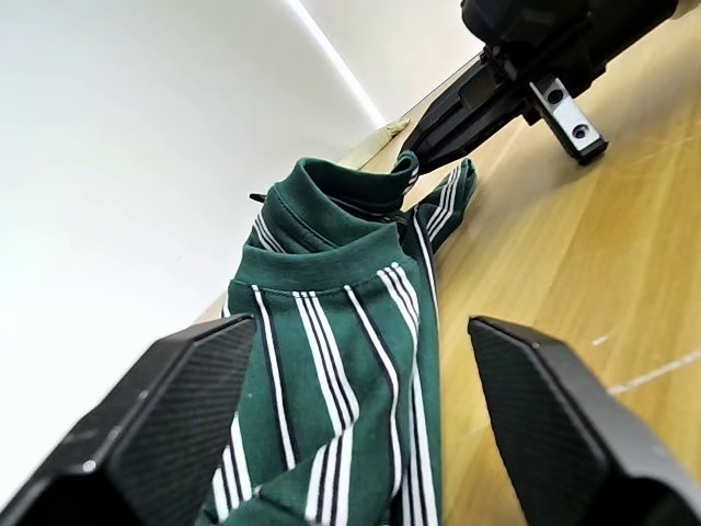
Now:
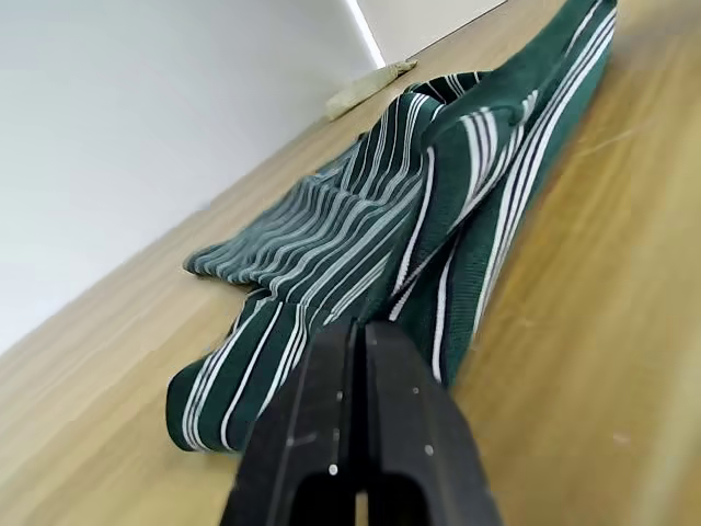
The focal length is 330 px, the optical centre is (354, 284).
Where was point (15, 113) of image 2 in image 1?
[10, 267]
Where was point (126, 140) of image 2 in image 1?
[125, 270]
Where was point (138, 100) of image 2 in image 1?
[135, 228]
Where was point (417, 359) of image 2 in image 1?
on the gripper
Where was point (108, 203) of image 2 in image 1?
[110, 336]
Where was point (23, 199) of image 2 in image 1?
[22, 351]
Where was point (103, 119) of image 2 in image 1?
[100, 255]
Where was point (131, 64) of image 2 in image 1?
[126, 195]
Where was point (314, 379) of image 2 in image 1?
on the gripper
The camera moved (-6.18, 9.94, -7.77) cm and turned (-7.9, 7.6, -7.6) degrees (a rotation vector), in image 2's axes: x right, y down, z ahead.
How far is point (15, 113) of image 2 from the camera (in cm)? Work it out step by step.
Match in image 1: (10, 267)
Lens distortion: too large to triangulate
Depth by eye ~ 49.9 cm
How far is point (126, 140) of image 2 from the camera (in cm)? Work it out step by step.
Match in image 1: (125, 270)
Lens distortion: small
Without the rotation = (125, 270) rotated by (7.9, -7.6, 7.6) degrees = (54, 182)
Shift in x = 54 - 126 = -72 px
Pixels from centre = 54 - 354 = -300 px
Depth = (focal length * move right - pixels from centre * move ahead) / shift = (330 * (-6.18) - (-300) * (-7.77)) / (-72) = (-2039.4 - 2331) / (-72) = -4370.4 / (-72) = 60.7 cm
